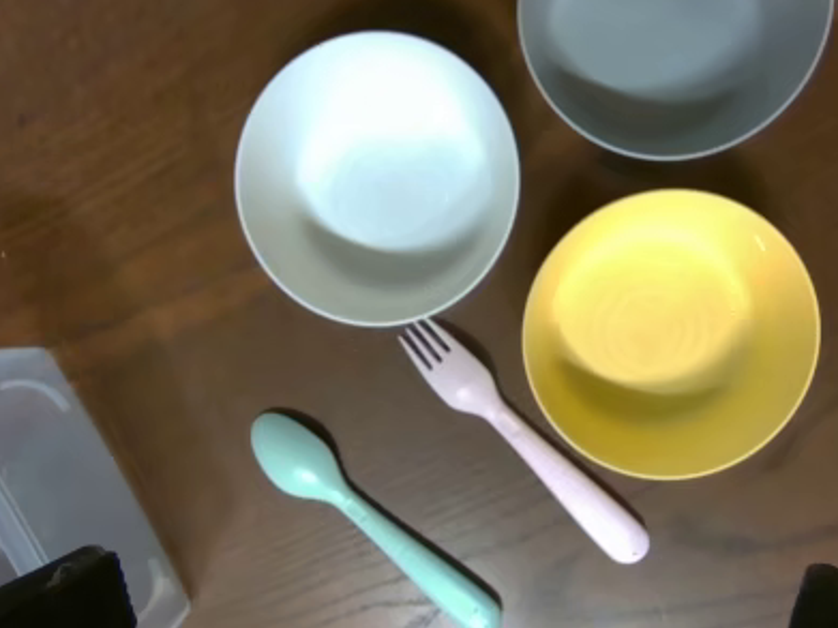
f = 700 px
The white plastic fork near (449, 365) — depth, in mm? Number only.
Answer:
333
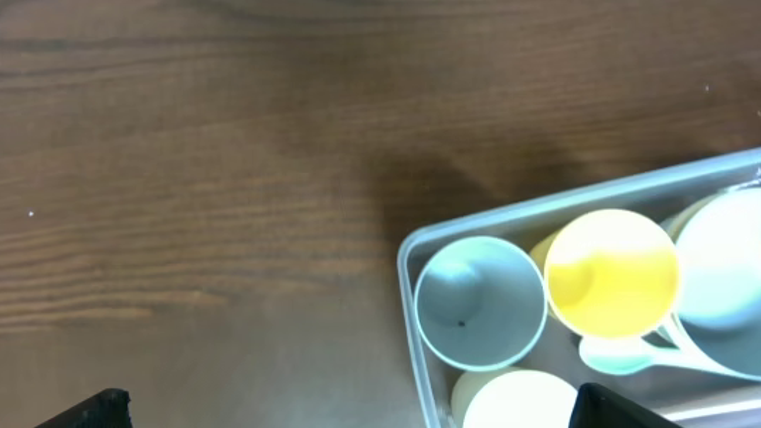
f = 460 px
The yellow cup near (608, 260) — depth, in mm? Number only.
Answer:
276
